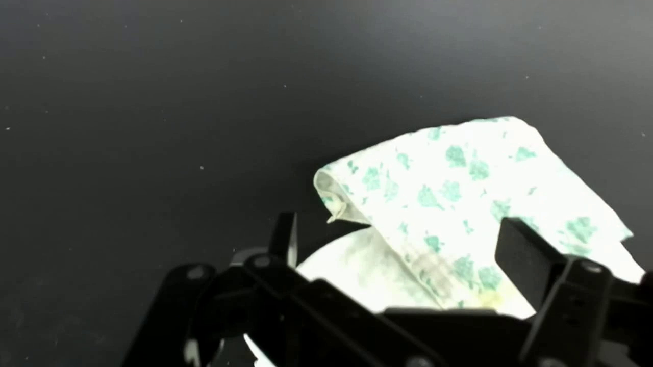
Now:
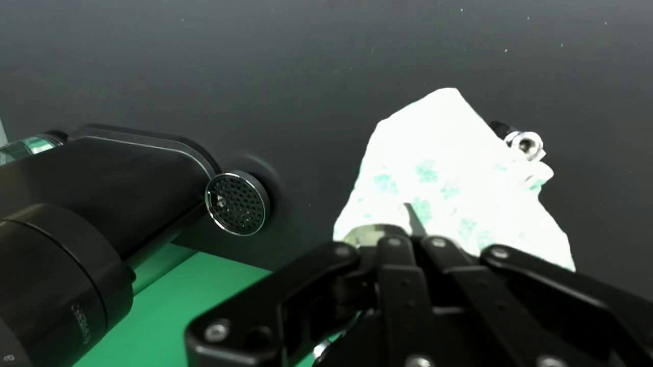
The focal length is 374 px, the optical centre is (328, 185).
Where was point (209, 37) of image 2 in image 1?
out of view
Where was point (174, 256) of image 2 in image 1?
out of view
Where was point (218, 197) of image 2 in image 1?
out of view
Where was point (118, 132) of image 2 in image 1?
out of view
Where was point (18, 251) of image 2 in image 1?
out of view
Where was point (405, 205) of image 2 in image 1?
moved
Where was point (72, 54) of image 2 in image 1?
out of view
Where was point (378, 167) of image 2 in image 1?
moved
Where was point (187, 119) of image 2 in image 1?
out of view
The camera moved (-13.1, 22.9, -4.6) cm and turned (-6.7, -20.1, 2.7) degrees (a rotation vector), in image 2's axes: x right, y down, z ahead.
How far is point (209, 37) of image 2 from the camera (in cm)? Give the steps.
Match in image 1: out of view, so can't triangulate
Estimated depth ≈ 44.1 cm
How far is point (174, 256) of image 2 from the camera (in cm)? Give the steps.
Match in image 1: out of view, so can't triangulate
Estimated depth ≈ 86.8 cm
